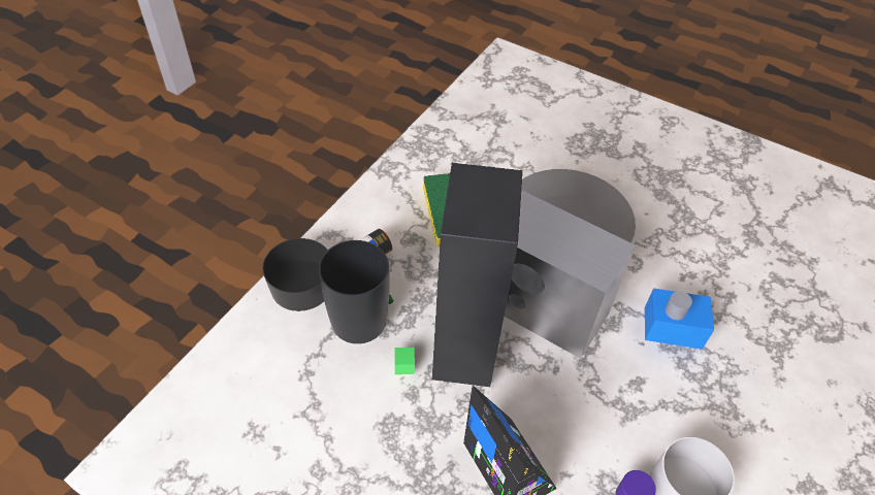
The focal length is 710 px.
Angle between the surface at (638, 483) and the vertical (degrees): 90°
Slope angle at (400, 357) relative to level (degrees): 0°
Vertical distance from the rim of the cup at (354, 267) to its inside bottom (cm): 10.1 centimeters
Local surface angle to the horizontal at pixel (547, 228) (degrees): 0°
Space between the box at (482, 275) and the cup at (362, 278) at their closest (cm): 5.8 centimeters
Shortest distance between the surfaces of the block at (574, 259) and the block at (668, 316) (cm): 4.3 centimeters
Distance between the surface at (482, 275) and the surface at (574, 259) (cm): 15.0 centimeters
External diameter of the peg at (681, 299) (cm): 2.4 centimeters
